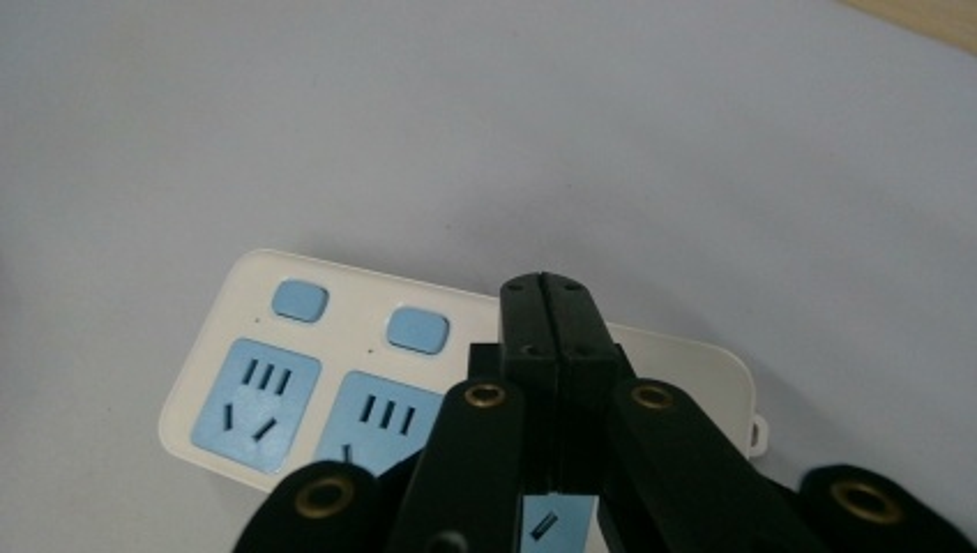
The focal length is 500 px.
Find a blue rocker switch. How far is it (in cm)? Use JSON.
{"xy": [415, 330], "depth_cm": 14.8}
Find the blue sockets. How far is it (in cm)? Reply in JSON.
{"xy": [254, 404], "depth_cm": 15.0}
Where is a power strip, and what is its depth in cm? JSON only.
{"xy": [346, 381], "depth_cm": 14.6}
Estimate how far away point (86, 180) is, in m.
0.249
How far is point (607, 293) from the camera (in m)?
0.171
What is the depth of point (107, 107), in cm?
26.8
